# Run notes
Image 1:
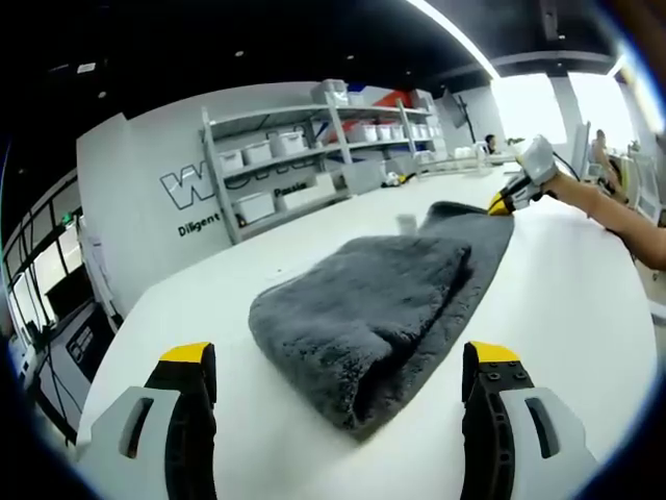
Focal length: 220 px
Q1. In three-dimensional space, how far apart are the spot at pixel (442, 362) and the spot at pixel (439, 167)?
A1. roughly 1.25 metres

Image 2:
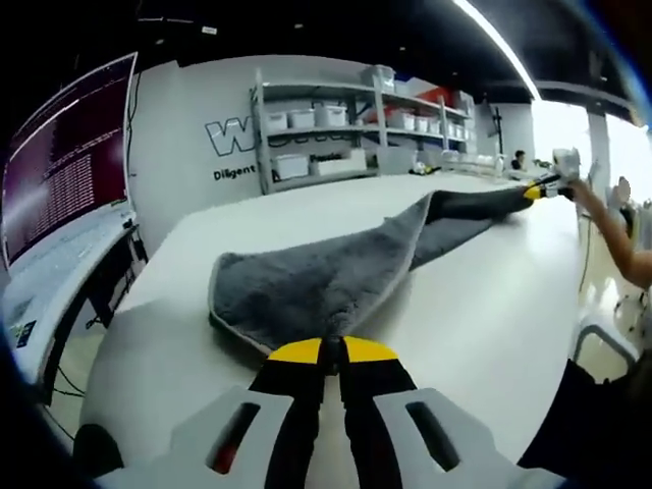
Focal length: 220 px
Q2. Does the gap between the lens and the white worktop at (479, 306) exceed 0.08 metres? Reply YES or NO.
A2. YES

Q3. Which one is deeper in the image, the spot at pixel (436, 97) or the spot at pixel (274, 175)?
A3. the spot at pixel (436, 97)

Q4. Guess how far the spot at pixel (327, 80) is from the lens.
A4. roughly 2.52 metres

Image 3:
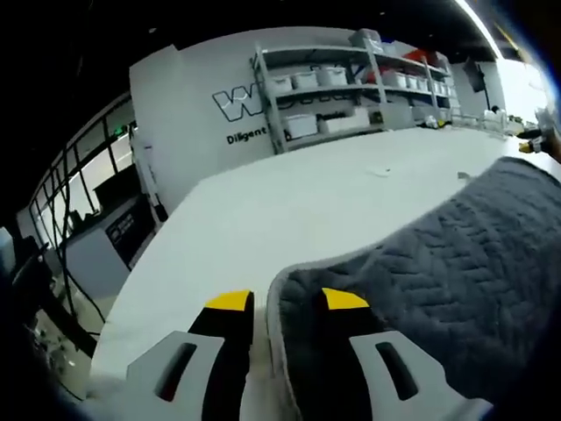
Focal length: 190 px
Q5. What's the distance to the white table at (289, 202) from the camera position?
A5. roughly 0.30 metres

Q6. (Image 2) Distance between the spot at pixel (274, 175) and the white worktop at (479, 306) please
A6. roughly 2.47 metres

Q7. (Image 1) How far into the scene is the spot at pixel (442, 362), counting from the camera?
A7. roughly 0.14 metres

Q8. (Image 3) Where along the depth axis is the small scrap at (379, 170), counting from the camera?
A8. roughly 0.33 metres

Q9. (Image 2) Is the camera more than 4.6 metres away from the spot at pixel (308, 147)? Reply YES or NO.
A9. NO

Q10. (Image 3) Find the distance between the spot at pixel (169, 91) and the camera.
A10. roughly 1.72 metres

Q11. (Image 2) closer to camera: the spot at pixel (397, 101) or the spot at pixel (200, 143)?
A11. the spot at pixel (200, 143)

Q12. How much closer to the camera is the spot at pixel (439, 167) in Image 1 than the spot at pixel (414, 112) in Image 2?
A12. 2.22 metres

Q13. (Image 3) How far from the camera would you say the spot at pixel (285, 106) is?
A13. roughly 2.28 metres

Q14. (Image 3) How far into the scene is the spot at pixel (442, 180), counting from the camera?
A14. roughly 0.22 metres

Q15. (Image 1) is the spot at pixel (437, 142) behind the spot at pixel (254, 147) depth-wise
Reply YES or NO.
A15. YES

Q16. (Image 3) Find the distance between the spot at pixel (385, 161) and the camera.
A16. roughly 0.38 metres

